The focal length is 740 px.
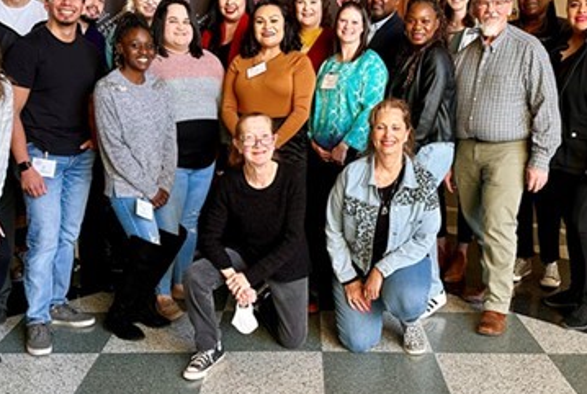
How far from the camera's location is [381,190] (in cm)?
294

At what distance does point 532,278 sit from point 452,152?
1.19 metres

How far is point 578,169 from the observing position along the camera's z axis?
326 centimetres

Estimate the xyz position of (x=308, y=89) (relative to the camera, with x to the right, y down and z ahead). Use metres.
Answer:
(0.06, -0.47, 3.24)

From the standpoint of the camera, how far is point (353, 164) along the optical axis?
2.97 m

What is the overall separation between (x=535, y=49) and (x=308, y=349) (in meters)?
1.55

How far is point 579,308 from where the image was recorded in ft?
11.1

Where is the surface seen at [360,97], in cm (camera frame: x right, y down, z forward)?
(29, -43, 319)

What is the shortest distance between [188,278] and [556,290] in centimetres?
205

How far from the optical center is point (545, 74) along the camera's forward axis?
3064 millimetres

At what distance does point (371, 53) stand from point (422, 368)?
1.35 meters

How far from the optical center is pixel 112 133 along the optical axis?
2961 mm

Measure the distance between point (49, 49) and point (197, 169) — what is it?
2.69 ft

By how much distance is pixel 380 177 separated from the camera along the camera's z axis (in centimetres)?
294

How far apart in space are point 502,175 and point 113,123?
1.65 m

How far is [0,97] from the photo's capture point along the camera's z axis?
2.76m

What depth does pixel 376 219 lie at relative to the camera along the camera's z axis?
2952 millimetres

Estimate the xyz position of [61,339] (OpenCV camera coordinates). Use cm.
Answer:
(-101, 62, 319)
